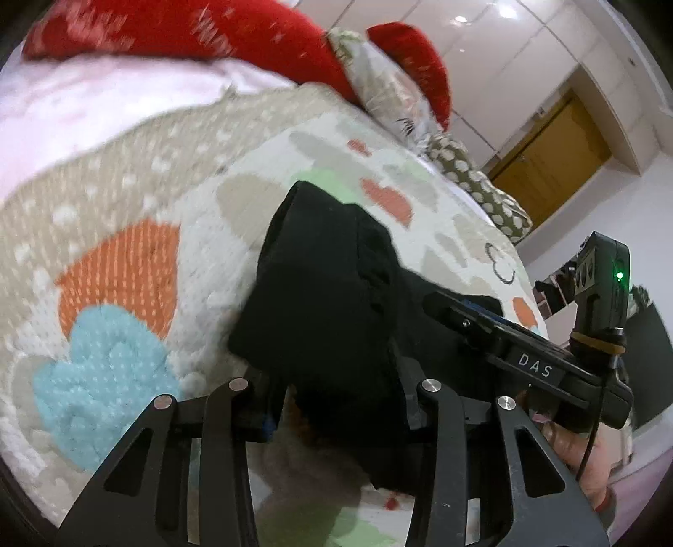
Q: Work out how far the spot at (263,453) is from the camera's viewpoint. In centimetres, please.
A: 10.5 cm.
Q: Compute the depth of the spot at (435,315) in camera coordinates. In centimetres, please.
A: 16.9 cm.
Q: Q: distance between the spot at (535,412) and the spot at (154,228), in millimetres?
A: 281 mm.
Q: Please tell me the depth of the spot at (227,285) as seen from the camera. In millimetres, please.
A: 149 mm.
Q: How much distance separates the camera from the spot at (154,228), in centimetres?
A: 13.5 cm.
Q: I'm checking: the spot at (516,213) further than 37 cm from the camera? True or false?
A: True.
